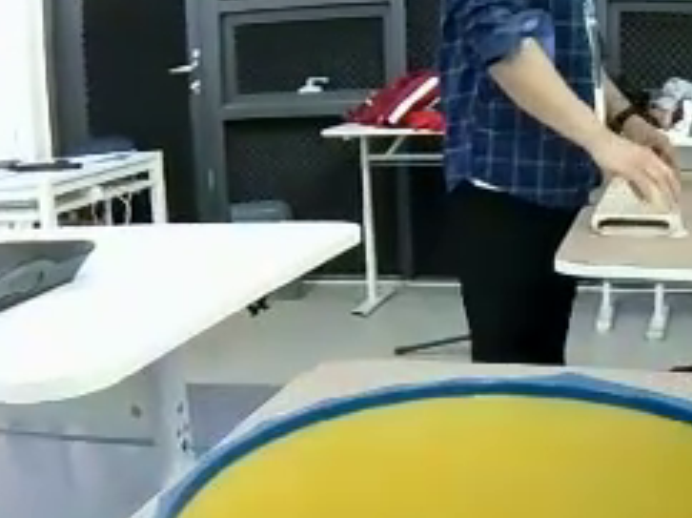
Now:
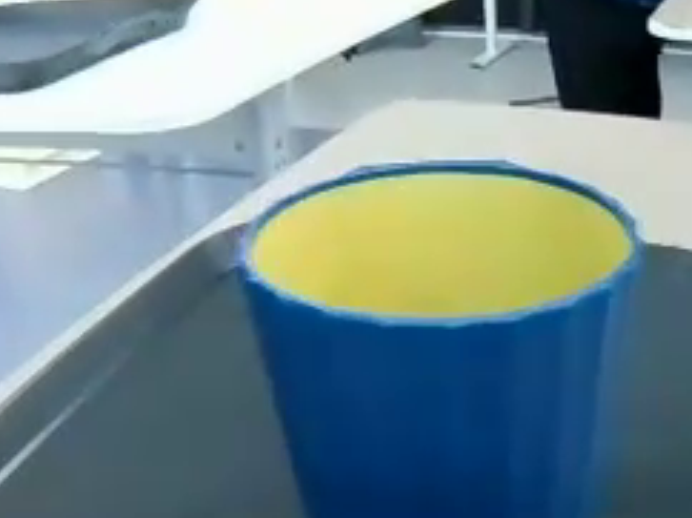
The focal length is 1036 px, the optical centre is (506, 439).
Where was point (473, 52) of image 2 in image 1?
[354, 300]
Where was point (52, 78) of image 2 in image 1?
out of view
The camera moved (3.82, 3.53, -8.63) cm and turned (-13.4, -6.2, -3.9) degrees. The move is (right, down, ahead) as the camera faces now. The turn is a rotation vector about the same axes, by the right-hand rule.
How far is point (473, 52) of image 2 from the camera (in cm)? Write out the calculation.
Match in image 1: (354, 300)
Lens distortion: too large to triangulate
Depth by eye ≈ 429.9 cm
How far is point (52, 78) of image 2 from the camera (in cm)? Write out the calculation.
Match in image 1: out of view, so can't triangulate
Depth by eye ≈ 80.7 cm
